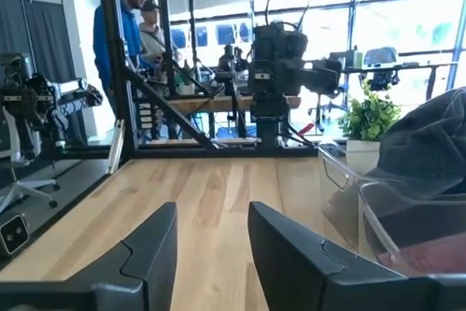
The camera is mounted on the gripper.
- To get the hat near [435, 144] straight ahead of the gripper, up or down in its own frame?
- Down.
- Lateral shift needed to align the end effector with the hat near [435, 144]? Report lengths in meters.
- 0.263 m right.
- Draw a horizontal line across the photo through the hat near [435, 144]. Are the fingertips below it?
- Yes.
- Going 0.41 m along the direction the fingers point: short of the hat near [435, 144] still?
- No.
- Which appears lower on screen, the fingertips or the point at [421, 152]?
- The fingertips.
